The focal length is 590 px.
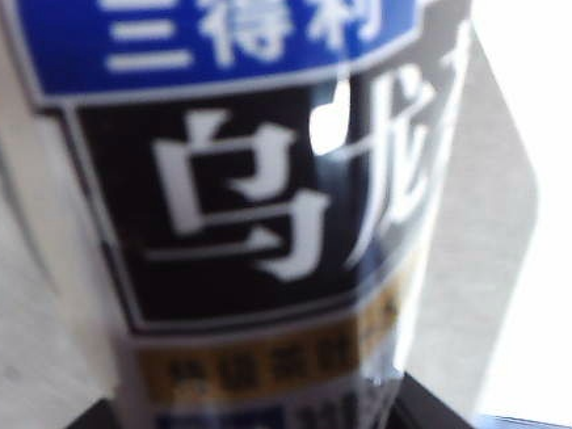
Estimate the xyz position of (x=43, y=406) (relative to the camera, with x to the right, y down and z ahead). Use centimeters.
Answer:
(-11.7, 9.3, 28.2)

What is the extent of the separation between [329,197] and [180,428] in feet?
0.11

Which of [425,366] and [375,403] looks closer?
[375,403]

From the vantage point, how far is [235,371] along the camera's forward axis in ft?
0.22

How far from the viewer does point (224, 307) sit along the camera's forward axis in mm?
63

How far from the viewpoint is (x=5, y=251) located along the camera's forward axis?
0.899ft

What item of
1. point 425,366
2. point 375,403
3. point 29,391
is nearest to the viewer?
point 375,403

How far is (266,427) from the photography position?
72 millimetres

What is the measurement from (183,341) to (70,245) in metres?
0.02

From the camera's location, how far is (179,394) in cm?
6.9

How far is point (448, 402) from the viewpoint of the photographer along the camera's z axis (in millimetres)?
425

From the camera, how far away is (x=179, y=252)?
0.06m

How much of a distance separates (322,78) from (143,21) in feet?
0.06

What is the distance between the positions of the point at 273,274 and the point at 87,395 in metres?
0.27

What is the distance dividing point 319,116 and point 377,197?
0.51 inches

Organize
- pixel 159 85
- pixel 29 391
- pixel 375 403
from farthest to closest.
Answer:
pixel 29 391, pixel 375 403, pixel 159 85

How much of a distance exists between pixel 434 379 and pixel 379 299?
371 millimetres

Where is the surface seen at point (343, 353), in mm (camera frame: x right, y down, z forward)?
(7, 17, 71)

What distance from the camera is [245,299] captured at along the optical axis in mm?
63

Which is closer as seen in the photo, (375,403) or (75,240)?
(75,240)

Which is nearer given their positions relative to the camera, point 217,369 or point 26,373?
point 217,369

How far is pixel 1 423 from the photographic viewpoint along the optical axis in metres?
0.27

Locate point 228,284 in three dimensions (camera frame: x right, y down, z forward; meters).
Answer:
(-0.006, 0.007, 0.062)
